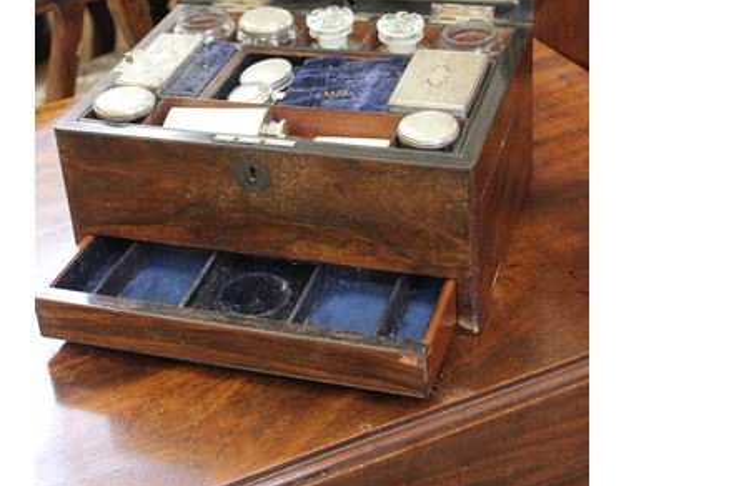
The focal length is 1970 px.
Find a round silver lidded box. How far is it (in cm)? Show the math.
Location: (263, 82)
Opposite edges: (228, 99), (292, 65)
Span in the image = √((292 - 228)² + (99 - 65)²) = 72 px
Actual span ≈ 5.4 cm
Distance = focal length · actual span / span in the image = 1970 · 5.4 / 72 = 147.8 cm
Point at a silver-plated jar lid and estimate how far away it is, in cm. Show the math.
Location: (428, 128)
Opposite edges: (396, 132), (460, 127)
Span in the image = √((460 - 396)² + (132 - 127)²) = 64 px
Actual span ≈ 4.4 cm
Distance = focal length · actual span / span in the image = 1970 · 4.4 / 64 = 135.4 cm
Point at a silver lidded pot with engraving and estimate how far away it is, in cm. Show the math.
Location: (267, 27)
Opposite edges: (238, 29), (295, 25)
Span in the image = √((295 - 238)² + (29 - 25)²) = 57 px
Actual span ≈ 4.5 cm
Distance = focal length · actual span / span in the image = 1970 · 4.5 / 57 = 155.5 cm
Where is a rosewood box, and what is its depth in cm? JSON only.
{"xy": [322, 60], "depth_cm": 152.3}
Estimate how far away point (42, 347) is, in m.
1.433
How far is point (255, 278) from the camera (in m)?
1.442
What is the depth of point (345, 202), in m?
1.371
